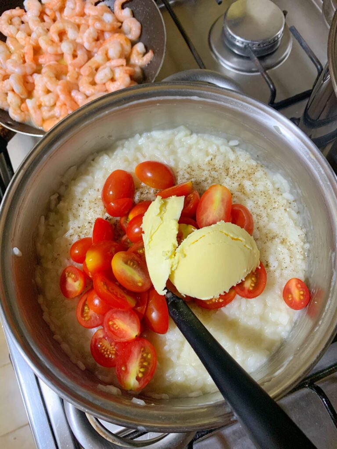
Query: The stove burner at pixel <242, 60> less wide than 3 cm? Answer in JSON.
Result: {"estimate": false}
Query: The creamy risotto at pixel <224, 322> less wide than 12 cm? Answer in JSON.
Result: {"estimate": false}
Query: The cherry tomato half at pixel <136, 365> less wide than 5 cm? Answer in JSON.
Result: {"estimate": true}
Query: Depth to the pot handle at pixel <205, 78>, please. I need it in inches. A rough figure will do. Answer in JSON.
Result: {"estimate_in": 19}
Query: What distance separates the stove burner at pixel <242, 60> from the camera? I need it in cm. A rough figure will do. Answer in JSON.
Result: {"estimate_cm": 57}
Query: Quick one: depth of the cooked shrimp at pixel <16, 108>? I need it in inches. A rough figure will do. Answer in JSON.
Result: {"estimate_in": 21}
